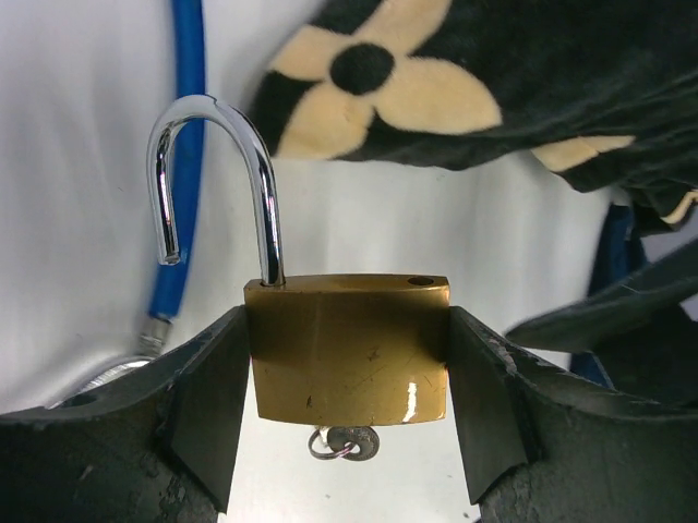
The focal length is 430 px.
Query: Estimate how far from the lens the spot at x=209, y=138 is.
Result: 191 mm, roughly.
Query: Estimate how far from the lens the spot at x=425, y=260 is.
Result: 309 mm, roughly.
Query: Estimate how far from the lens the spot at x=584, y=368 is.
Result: 502 mm, roughly.
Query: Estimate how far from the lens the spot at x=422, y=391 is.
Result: 136 mm, roughly.
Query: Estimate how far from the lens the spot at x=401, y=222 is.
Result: 287 mm, roughly.
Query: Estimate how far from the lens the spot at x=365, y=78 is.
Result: 191 mm, roughly.
